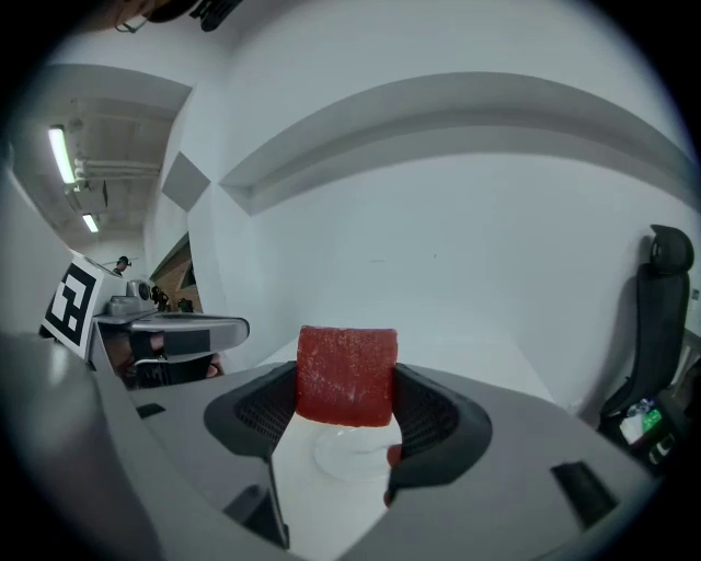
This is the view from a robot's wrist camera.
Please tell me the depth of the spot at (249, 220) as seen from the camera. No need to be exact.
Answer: Close to 70 cm.
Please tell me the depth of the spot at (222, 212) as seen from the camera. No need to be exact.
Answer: Close to 58 cm.
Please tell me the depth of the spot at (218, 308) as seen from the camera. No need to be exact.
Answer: Close to 65 cm.
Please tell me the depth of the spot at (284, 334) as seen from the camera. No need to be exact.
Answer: Close to 76 cm.
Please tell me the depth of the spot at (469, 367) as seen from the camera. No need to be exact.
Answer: Close to 35 cm.
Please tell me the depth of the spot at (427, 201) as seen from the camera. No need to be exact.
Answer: Close to 41 cm.
